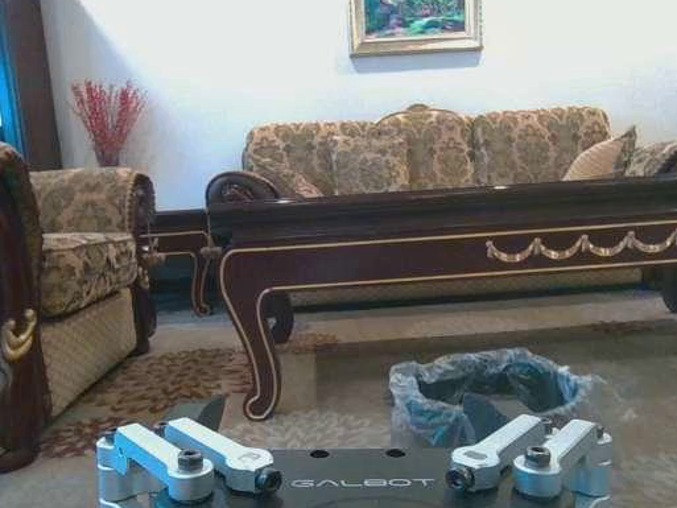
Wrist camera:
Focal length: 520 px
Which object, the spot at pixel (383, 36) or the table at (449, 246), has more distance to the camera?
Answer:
spot at pixel (383, 36)
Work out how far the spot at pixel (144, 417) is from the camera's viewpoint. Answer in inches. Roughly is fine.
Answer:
50
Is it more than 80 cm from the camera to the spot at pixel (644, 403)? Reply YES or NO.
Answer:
YES.
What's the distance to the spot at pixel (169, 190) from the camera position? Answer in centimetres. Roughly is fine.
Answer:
320
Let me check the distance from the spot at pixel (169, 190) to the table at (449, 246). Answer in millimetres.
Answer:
2413
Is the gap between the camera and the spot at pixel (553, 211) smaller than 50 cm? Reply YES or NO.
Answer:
NO.
